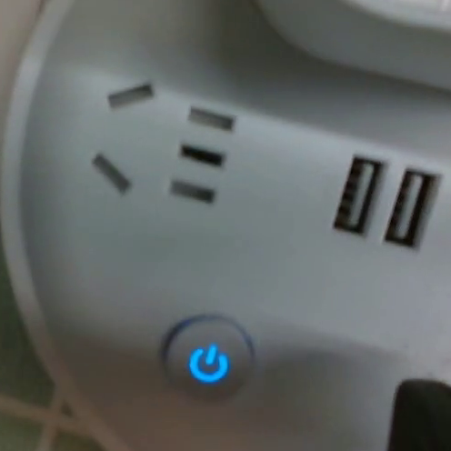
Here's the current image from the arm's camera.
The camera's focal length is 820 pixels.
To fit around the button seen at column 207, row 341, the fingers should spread 1.6 centimetres.
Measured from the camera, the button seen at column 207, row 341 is 14.4 centimetres away.
